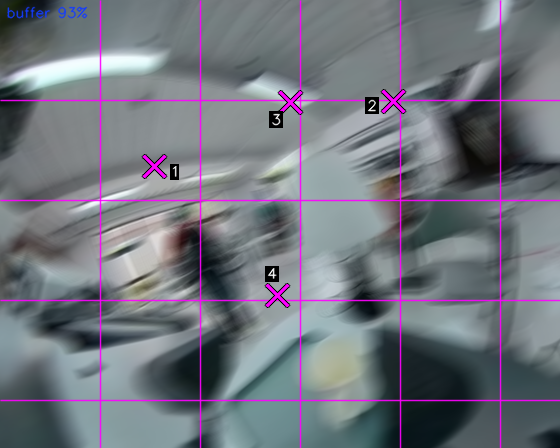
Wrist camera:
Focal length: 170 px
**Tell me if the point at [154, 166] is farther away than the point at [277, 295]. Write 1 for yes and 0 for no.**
1

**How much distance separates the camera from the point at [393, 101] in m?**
2.45 m.

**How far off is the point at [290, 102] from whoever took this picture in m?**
2.78 m.

